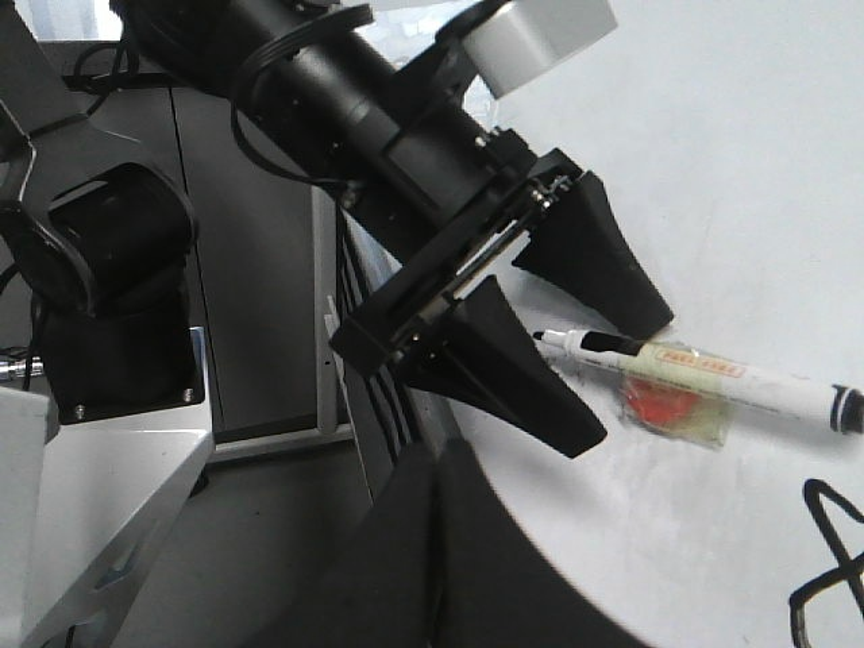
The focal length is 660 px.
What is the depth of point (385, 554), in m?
0.08
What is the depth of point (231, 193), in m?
1.06
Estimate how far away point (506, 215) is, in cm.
25.9
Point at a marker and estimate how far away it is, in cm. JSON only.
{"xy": [826, 405], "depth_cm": 21.0}
